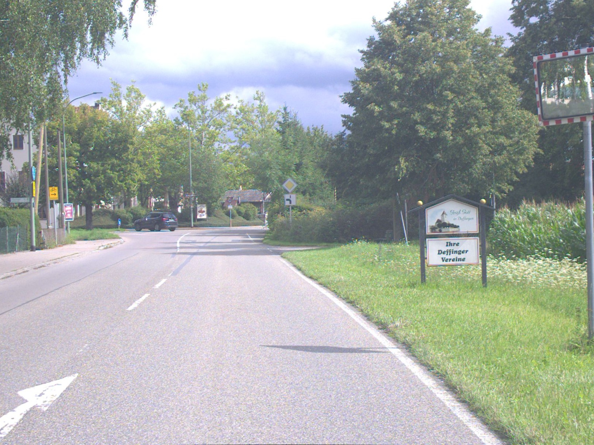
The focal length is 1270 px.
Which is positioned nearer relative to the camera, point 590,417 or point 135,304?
point 590,417

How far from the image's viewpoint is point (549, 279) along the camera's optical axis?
2334cm

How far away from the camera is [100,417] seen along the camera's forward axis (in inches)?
353

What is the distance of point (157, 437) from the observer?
813 centimetres

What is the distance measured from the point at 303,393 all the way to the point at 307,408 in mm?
721

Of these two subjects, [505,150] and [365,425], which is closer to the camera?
[365,425]

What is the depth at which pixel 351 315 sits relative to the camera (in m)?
17.5

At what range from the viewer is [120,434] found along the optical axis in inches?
330

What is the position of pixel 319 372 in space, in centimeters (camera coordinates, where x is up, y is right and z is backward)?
(-133, 20, -1135)

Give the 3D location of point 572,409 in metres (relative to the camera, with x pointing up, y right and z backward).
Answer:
(-1.29, 1.90, -8.81)

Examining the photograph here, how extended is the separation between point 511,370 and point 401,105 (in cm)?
3806

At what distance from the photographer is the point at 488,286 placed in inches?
918

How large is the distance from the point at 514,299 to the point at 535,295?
0.50 metres

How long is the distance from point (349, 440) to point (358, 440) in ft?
0.21

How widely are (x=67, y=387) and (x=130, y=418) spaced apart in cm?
166

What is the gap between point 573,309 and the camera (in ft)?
59.8

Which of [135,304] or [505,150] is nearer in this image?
[135,304]

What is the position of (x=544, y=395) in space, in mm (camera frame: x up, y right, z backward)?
(-1282, 1844, -9528)

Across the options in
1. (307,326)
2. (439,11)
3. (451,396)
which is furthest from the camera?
(439,11)

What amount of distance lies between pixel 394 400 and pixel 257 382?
4.86 ft

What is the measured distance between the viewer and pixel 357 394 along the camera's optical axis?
995 centimetres

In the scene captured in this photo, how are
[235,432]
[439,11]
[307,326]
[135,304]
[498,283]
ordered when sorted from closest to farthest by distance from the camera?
[235,432], [307,326], [135,304], [498,283], [439,11]

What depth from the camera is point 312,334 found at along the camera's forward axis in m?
14.9
